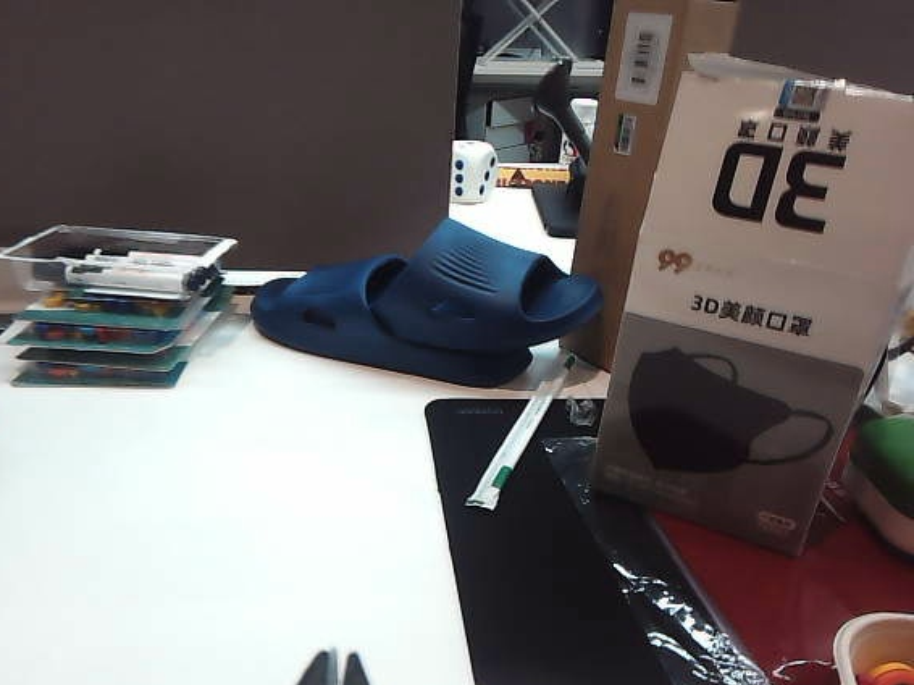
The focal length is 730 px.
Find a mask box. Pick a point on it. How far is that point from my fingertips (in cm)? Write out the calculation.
Where the fingertips would meet: at (337, 671), depth ≈ 9.6 cm
Mask box: at (772, 273), depth ≈ 36.6 cm
Forward = object depth - fingertip depth = 36.6 - 9.6 = 27.0 cm
Right of the fingertips ≈ 19.1 cm
Down from the fingertips ≈ -9.2 cm
Total distance = √(forward² + right² + down²) = √(27.0² + 19.1² + (-9.2)²) = 34.3 cm
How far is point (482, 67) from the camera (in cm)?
355.5
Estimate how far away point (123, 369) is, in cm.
59.9
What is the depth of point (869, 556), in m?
0.42
